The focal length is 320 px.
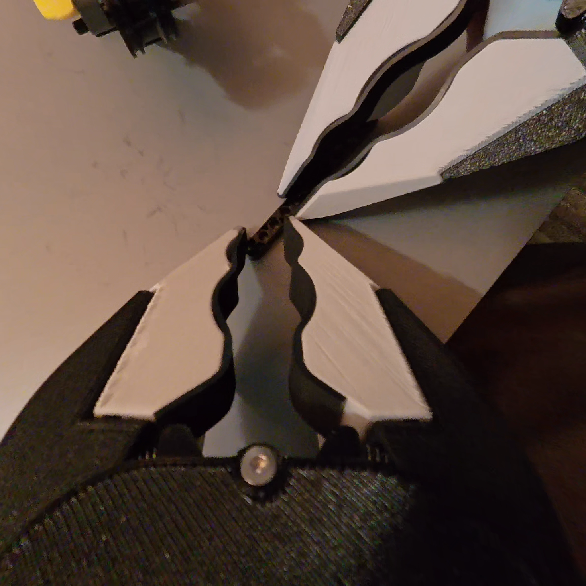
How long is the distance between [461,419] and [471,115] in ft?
0.292

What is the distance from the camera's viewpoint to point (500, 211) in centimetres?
16.5

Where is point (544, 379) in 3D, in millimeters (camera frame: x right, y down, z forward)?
(104, 35, 151)

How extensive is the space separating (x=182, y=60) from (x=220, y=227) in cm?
10.9

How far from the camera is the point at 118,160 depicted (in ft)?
0.518

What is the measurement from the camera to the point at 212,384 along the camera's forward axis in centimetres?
7.0

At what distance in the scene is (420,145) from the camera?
111mm

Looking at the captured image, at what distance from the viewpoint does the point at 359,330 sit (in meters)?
0.086

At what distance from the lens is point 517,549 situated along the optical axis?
0.054 metres

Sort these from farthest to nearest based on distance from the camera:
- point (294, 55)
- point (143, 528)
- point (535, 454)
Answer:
point (294, 55) → point (535, 454) → point (143, 528)

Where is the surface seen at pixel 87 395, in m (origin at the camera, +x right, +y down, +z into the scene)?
(-0.043, 0.021, 0.065)

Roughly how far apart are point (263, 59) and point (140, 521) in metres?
0.213

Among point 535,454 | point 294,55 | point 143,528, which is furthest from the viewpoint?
point 294,55

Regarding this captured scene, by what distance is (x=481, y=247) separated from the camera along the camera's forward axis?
0.529 ft

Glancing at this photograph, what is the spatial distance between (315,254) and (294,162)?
5.2 cm

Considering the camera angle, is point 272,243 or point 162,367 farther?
point 272,243

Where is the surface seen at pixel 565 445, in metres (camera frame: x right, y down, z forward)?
(0.098, 0.054, 0.134)

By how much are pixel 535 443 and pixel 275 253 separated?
127 millimetres

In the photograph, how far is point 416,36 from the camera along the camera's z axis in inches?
3.98

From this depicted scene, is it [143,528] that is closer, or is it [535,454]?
[143,528]

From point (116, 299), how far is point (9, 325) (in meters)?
0.050

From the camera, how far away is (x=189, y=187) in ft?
0.517
